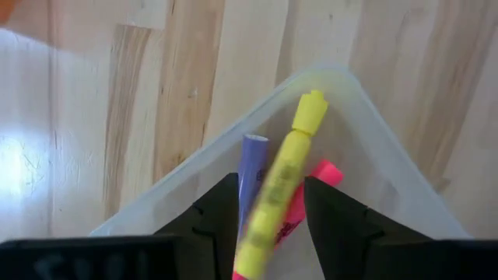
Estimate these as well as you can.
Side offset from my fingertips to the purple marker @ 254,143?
left: 8 millimetres
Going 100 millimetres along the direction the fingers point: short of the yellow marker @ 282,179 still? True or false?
false
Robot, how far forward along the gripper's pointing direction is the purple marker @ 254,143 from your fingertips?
64 millimetres
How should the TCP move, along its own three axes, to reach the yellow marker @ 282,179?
right: 10 millimetres; down: 22 millimetres; forward: 47 millimetres
